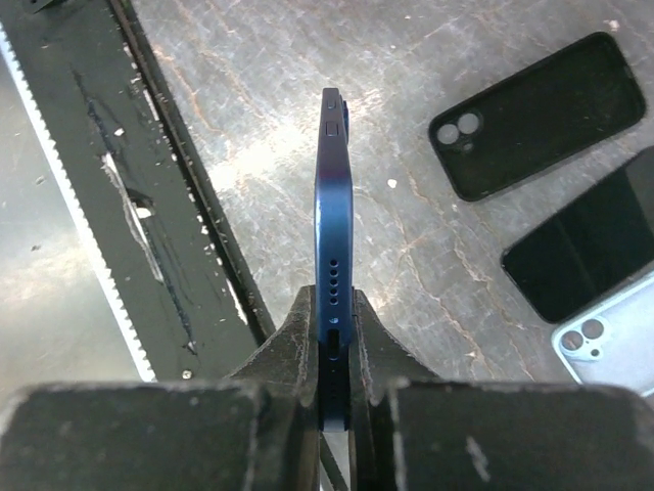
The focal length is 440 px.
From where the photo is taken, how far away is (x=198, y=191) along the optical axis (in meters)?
0.416

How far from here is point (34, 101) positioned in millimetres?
448

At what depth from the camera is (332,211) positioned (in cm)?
8.6

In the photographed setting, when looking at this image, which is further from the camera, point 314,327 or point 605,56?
point 605,56

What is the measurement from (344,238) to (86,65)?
45.3cm

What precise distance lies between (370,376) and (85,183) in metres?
0.445

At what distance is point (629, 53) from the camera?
322 millimetres

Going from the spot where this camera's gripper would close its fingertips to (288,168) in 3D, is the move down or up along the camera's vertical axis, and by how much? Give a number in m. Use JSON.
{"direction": "up", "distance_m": 0.086}

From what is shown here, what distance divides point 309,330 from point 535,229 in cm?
29.2

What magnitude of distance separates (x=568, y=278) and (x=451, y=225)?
0.326 ft

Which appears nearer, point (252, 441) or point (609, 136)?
point (252, 441)

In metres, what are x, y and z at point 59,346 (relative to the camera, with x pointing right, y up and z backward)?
(-0.275, -0.104, -0.459)

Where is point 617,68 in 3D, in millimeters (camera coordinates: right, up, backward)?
(220, 134, -323)

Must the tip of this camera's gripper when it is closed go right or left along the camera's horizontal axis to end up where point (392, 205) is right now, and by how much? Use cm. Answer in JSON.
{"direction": "right", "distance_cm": 5.3}

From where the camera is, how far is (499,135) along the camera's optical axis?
346mm

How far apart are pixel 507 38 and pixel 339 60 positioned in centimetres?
13.6

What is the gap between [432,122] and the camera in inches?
13.84

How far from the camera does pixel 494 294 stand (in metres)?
0.357

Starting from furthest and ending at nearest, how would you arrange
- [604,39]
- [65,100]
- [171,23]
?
[65,100] → [171,23] → [604,39]

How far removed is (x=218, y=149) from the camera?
1.338 ft

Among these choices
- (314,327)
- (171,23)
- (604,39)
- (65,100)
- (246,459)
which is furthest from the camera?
(65,100)

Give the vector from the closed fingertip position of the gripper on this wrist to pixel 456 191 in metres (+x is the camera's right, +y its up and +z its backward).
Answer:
(0.101, 0.061, -0.203)

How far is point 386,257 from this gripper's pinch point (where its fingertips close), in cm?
23.3

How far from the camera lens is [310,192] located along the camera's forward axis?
390 mm

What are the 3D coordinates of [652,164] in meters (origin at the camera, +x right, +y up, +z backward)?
(0.243, 0.061, -0.318)

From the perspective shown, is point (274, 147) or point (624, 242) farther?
point (274, 147)

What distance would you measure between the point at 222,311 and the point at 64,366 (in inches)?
7.43
